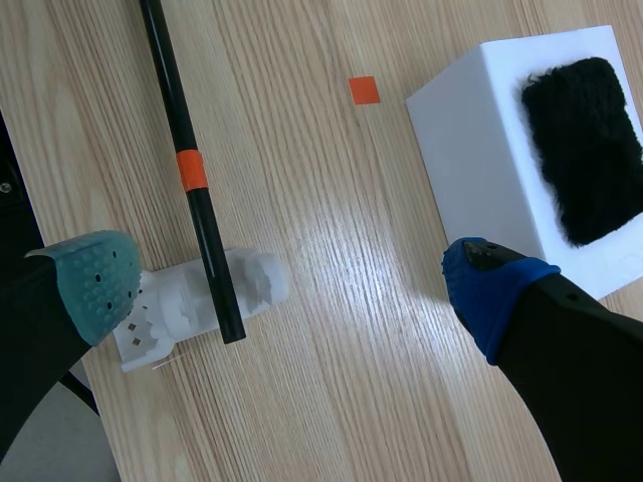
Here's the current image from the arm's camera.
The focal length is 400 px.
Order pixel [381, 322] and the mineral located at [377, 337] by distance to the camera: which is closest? Not in the image
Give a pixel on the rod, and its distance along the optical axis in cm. [191, 171], 19.9 centimetres
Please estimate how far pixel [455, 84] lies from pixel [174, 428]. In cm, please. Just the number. 25.1
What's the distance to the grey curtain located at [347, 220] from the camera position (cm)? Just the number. Grey curtain not visible
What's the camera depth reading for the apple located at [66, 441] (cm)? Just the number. Not in view
